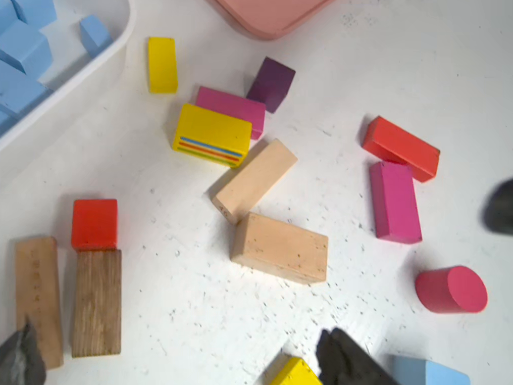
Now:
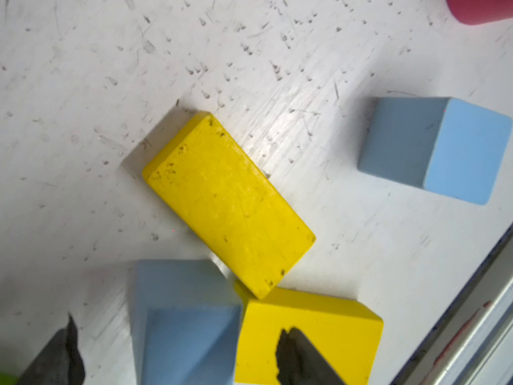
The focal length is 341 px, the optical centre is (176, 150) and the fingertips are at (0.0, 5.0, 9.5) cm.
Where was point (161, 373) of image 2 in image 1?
out of view
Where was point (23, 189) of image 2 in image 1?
out of view
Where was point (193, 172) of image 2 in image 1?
out of view
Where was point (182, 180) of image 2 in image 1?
out of view
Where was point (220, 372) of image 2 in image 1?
out of view
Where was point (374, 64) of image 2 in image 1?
[386, 334]
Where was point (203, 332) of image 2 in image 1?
out of view
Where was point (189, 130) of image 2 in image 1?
[291, 367]
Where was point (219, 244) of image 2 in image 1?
out of view
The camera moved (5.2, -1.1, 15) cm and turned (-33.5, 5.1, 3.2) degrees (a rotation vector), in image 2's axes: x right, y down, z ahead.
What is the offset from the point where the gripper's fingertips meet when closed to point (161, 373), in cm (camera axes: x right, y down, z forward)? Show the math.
In image 1: out of view, so can't triangulate
Depth ≈ 10.3 cm
Right of the camera ≈ -0.5 cm
Down from the camera ≈ 6.3 cm
From the fingertips = (right, down, depth) - fingertips = (-0.5, 6.3, 10.3) - (0.0, 5.0, 9.5) = (-0.5, 1.3, 0.8) cm
Between the fingers? maybe
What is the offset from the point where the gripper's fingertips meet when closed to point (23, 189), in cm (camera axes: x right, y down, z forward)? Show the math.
In image 1: out of view, so can't triangulate
Depth ≈ 11.5 cm
Right of the camera = (x - centre x) · depth / focal length = (23 - 176) · 11.5 / 341 = -5.2 cm
Down from the camera = (y - centre y) · depth / focal length = (189 - 150) · 11.5 / 341 = 1.3 cm
From the fingertips = (right, down, depth) - fingertips = (-5.2, 1.3, 11.5) - (0.0, 5.0, 9.5) = (-5.2, -3.7, 2.0) cm
Between the fingers? no
